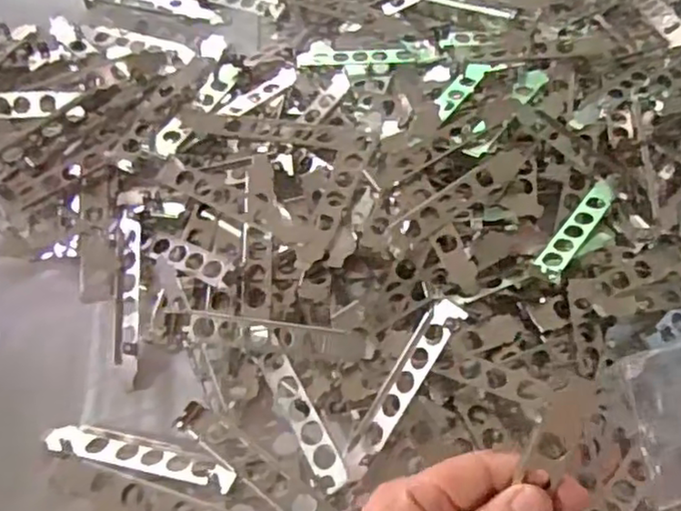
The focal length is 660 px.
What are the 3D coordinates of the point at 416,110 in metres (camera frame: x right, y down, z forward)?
(0.053, -0.098, 0.450)

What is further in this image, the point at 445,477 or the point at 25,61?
the point at 25,61

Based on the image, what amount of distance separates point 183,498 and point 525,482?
0.632ft

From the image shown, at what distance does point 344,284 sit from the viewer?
1.429 feet

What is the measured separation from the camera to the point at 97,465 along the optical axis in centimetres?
38.5

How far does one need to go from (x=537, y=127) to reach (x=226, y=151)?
0.224 m

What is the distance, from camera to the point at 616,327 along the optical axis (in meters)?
0.386

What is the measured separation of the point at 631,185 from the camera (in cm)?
45.2

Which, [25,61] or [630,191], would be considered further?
[25,61]

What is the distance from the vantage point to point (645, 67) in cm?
50.2

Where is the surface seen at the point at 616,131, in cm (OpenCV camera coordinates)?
(20.0, -9.0, 46.0)

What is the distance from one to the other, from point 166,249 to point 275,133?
0.377 ft

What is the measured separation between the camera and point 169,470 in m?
0.370

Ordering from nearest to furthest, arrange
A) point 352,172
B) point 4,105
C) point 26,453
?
point 26,453, point 352,172, point 4,105

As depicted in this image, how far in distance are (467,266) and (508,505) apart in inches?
6.26

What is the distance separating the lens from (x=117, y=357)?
42.3 cm

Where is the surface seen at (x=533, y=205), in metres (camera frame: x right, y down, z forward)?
(0.129, -0.033, 0.430)

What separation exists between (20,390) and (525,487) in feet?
0.980

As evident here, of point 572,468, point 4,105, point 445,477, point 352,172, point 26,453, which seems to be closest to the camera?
point 445,477

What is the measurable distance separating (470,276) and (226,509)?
0.633 ft

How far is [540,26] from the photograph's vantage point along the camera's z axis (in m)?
0.510

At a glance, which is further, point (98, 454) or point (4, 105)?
point (4, 105)

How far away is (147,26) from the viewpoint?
0.587 m
